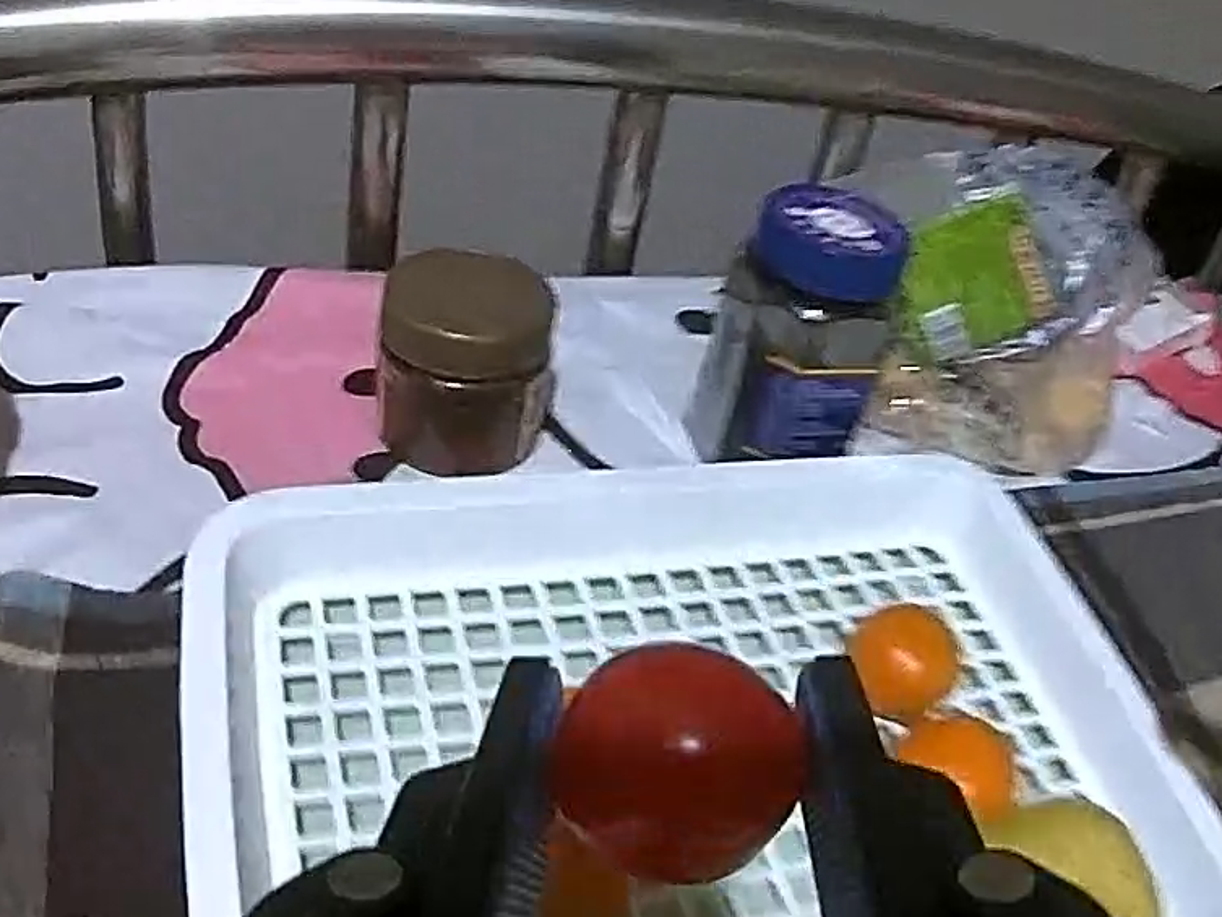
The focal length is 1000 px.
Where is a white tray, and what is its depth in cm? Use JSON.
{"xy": [351, 619], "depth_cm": 32.6}
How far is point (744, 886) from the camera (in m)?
0.28
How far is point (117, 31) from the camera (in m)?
0.41
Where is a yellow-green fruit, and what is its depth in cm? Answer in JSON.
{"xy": [1073, 839], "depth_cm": 23.0}
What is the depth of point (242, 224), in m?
1.55
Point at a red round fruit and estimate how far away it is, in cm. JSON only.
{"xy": [675, 766], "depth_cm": 10.4}
